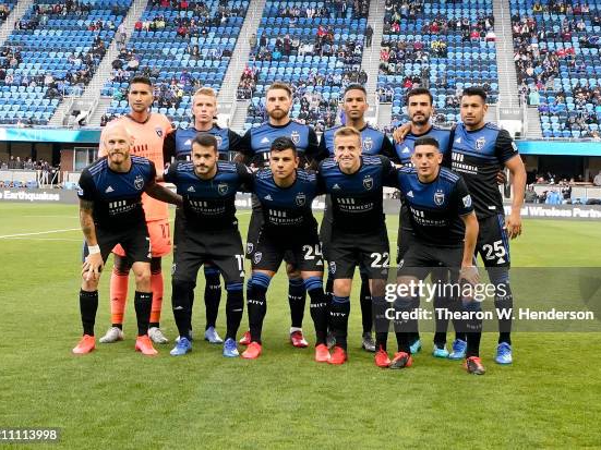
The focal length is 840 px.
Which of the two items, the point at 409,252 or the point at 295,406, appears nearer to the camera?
the point at 295,406

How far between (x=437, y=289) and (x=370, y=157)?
1259 mm

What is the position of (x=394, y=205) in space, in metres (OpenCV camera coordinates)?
(3.73, -0.78, 33.26)

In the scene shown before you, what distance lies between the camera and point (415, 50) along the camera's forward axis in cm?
4632

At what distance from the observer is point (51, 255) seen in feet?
51.1

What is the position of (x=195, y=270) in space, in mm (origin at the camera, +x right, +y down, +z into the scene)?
(-939, 411, 7533)

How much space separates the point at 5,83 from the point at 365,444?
4558 centimetres

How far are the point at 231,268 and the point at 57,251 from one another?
993 centimetres

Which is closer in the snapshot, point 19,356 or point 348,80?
point 19,356

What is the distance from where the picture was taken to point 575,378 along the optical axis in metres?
6.48

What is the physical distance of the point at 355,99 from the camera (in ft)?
24.8

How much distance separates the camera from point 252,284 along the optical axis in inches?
292

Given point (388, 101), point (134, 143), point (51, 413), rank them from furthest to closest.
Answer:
point (388, 101), point (134, 143), point (51, 413)

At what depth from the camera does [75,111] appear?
42.9m

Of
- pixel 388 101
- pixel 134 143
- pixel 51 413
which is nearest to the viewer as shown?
pixel 51 413

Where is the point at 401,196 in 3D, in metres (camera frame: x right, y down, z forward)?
(0.87, -0.24, 7.18)

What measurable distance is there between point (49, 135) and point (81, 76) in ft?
18.2

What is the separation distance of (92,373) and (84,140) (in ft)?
119

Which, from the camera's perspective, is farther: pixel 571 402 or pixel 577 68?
pixel 577 68

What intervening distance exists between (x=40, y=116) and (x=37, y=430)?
40.9 metres

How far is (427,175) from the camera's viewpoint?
22.2 ft

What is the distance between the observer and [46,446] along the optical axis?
4.59 metres

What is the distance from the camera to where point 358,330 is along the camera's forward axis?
8.78 m
